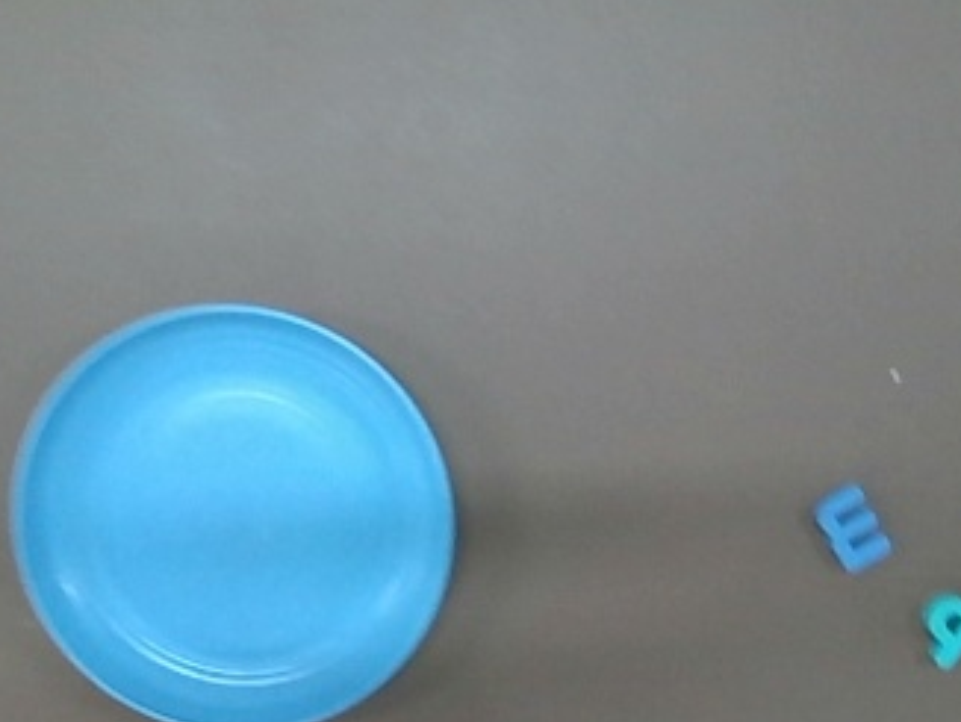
Side to side, the width of the blue plate @ (234, 523) is about 7.9 inches.
